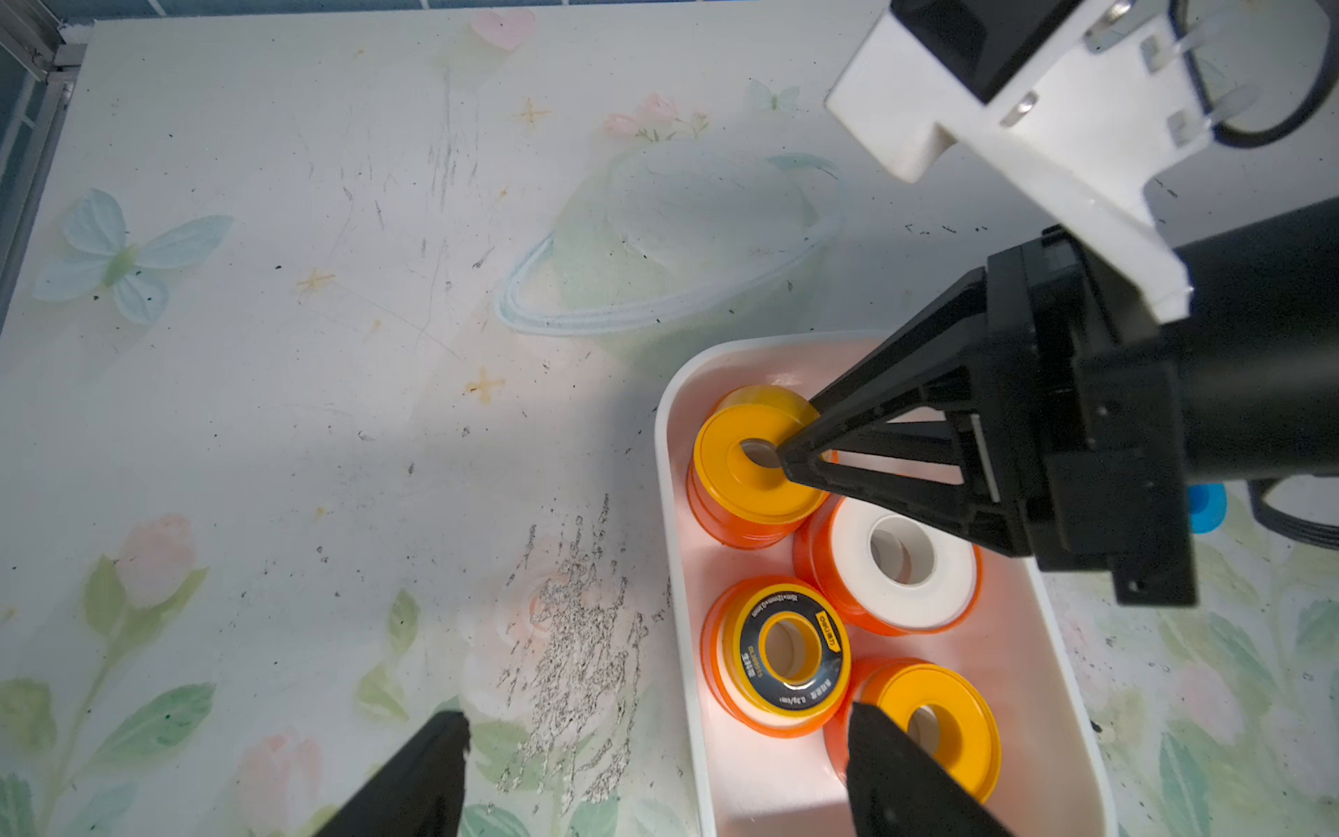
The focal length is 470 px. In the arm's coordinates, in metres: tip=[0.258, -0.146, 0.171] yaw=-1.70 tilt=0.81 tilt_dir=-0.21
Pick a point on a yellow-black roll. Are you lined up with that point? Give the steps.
Yellow-black roll: at (790, 646)
Spot straight below the gripper: (629, 655)
Offset right in the picture: about 0.076 m
Offset up in the picture: about 0.005 m
Picture right, in the arm's axes = (cos(yaw), sin(yaw)) = (cos(-1.70), sin(-1.70)) = (-0.129, -0.992)
Picture up, in the arm's axes = (-sin(yaw), cos(yaw)) = (0.992, -0.129)
Move = offset right * picture right + offset up * picture up = 0.076 * (-0.129, -0.992) + 0.005 * (0.992, -0.129) = (-0.005, -0.076) m
Goal = tip + move = (0.258, -0.146) + (-0.005, -0.076) = (0.253, -0.222) m
Length of the move = sqrt((-0.005)^2 + (-0.076)^2) = 0.076 m
Lined up (within 0.02 m)? 0.076 >= 0.02, so no
